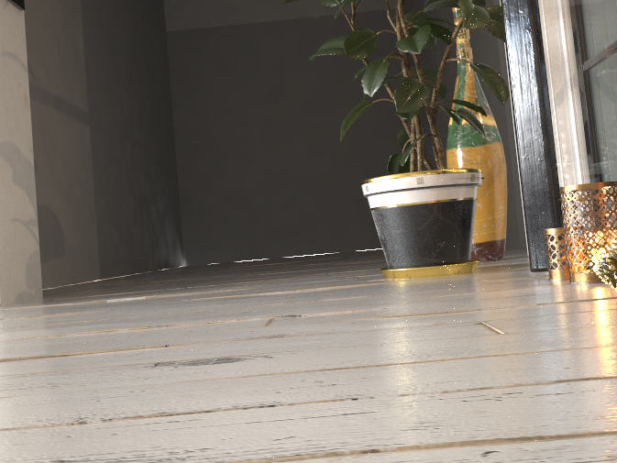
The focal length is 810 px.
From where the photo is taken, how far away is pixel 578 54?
1.79 metres

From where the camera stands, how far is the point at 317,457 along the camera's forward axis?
0.48 meters

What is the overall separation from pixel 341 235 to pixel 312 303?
283 inches

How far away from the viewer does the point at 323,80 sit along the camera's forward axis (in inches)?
350

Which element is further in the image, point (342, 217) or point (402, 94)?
point (342, 217)

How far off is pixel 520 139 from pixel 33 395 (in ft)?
4.57

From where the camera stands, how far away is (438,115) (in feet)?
22.6

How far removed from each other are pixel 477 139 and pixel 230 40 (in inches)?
253

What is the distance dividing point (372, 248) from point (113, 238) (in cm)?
353

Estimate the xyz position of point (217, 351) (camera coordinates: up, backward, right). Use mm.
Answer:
(-148, -1009, -112)

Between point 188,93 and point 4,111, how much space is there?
19.7 ft

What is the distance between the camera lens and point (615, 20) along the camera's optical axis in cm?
172

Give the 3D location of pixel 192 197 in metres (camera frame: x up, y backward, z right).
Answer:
(0.38, -8.91, -1.28)

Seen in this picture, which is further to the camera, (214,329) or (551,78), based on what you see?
(551,78)

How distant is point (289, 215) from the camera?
8.87m

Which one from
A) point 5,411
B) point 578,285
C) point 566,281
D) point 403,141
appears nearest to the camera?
point 5,411

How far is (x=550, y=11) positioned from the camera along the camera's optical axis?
1.83m

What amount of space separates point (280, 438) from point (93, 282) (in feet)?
15.3

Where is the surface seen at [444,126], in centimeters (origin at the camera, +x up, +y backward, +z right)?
(86, -666, 112)

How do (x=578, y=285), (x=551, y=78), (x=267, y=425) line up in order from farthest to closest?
(x=551, y=78)
(x=578, y=285)
(x=267, y=425)

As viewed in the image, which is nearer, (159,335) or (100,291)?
(159,335)

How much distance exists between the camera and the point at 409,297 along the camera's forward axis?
162 centimetres

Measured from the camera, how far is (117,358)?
3.39 ft
